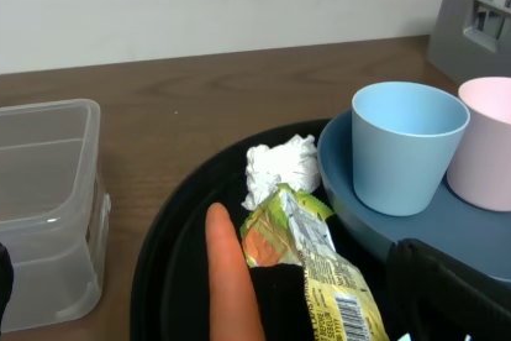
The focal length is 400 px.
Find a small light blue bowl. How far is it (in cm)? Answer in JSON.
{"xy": [411, 119], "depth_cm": 31.3}
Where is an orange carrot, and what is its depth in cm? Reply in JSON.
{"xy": [236, 323], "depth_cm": 22.1}
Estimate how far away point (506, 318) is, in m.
0.06
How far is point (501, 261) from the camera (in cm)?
26.8
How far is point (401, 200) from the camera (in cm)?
29.2
